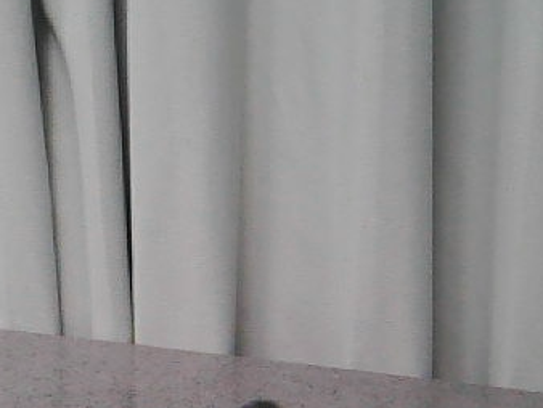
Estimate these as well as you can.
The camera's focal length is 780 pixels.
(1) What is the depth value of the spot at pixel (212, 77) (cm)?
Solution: ~66.4 centimetres
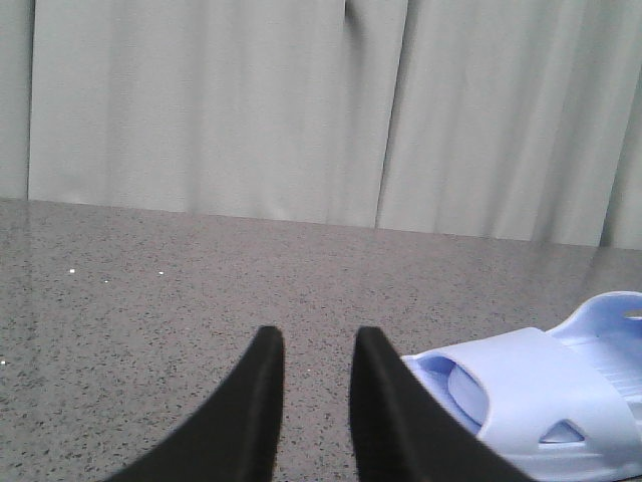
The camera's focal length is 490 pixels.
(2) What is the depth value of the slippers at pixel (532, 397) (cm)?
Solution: ~26.1 centimetres
